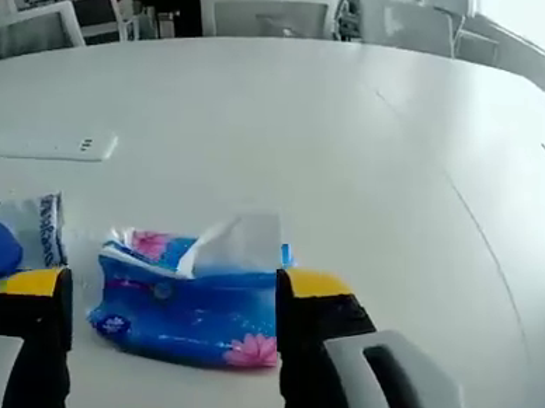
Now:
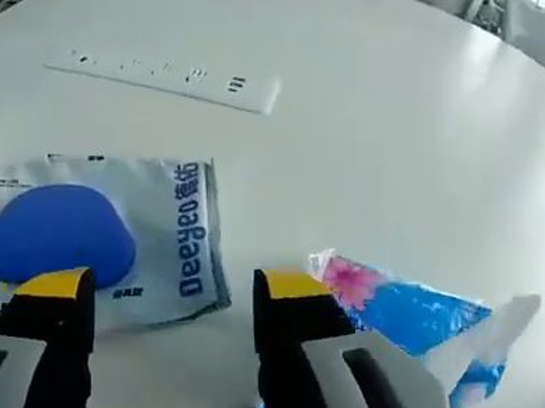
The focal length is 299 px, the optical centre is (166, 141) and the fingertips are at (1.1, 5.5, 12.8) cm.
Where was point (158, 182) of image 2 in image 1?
[31, 210]
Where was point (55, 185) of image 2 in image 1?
out of view
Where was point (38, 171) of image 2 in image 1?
out of view
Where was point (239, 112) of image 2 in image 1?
[87, 163]
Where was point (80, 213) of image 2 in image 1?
out of view
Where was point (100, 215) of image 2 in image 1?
[1, 235]
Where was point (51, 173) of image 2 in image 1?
out of view
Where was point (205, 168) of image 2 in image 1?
[57, 197]
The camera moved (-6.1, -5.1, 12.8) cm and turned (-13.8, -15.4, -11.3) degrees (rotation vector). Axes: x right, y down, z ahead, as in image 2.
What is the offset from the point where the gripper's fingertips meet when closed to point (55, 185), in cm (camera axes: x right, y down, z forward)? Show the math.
In image 1: out of view, so can't triangulate
Depth ~ 21.1 cm
Right of the camera ~ -8.3 cm
Down from the camera ~ 3.4 cm
From the fingertips = (right, down, depth) - fingertips = (-8.3, 3.4, 21.1) - (1.1, 5.5, 12.8) = (-9.4, -2.1, 8.3) cm
Between the fingers? no
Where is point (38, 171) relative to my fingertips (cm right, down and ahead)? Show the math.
In image 1: out of view, so can't triangulate
Depth ~ 22.6 cm
Right of the camera ~ -10.4 cm
Down from the camera ~ 2.5 cm
From the fingertips = (right, down, depth) - fingertips = (-10.4, 2.5, 22.6) - (1.1, 5.5, 12.8) = (-11.5, -3.0, 9.8) cm
Between the fingers? no
